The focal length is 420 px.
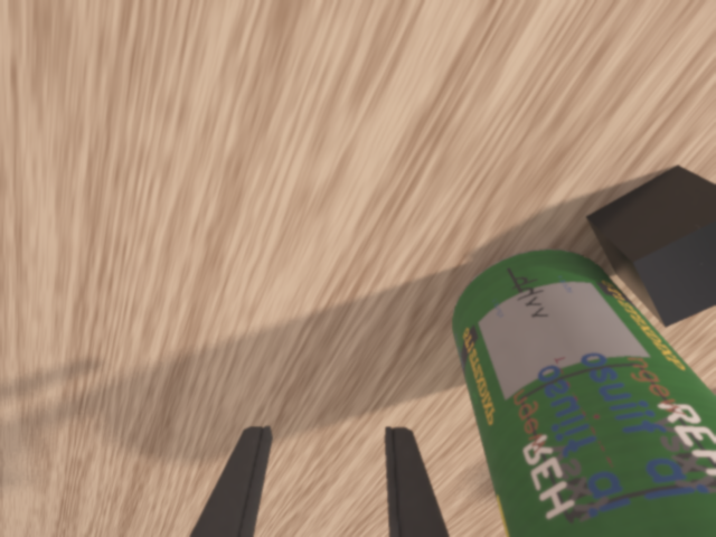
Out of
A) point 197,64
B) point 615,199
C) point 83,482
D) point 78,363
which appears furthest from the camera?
point 83,482

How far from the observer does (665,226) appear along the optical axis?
0.422 ft

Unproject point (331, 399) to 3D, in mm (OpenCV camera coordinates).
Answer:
(-13, 67, 211)

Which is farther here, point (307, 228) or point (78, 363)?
point (78, 363)

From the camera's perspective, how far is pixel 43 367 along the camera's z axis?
20.2 cm

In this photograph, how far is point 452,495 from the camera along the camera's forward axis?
0.841ft

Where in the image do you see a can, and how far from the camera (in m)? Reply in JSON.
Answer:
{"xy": [583, 405], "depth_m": 0.101}

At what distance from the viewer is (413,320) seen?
7.19 inches

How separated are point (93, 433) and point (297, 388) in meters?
0.12

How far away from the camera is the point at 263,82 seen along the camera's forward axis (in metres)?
0.13

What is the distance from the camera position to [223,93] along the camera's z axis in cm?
13.4

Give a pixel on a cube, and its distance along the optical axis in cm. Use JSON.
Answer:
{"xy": [663, 243], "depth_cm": 12.5}

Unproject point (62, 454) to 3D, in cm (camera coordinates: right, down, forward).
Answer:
(-17.2, 10.8, 24.1)

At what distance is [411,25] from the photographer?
0.402 ft

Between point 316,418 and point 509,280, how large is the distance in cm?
12.9

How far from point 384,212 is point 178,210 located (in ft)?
0.25

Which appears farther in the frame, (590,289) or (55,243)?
(55,243)

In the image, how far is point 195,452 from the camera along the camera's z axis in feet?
0.78

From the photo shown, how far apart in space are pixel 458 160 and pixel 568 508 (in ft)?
0.34
